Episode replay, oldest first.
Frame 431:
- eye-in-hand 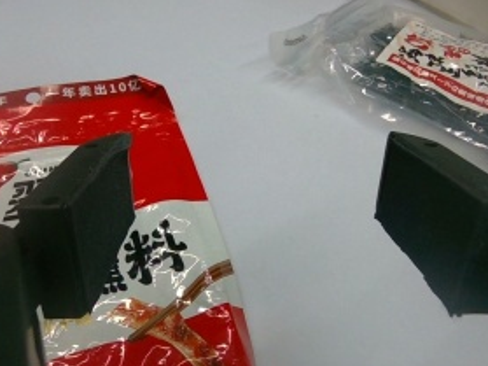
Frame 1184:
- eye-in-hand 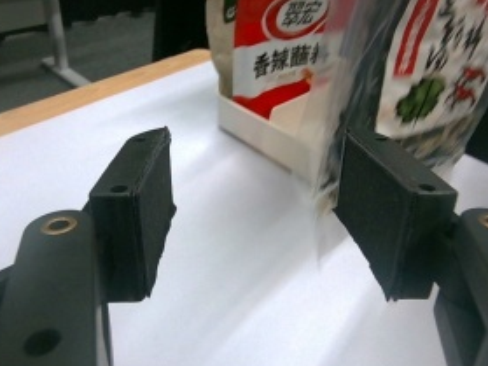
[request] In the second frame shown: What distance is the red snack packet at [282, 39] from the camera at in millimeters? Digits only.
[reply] 415
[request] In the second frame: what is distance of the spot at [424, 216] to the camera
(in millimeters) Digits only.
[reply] 80
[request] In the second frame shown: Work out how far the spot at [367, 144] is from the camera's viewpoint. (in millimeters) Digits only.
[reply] 100
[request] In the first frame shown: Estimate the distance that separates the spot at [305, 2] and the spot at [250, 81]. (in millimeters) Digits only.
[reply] 161
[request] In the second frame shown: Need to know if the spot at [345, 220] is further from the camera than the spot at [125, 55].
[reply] no
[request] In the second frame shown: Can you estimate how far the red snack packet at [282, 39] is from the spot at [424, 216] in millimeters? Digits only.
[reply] 374
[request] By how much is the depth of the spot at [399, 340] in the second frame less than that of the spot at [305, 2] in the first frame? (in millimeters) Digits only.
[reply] 82
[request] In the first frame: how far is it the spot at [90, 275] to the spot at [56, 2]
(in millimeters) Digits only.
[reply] 329
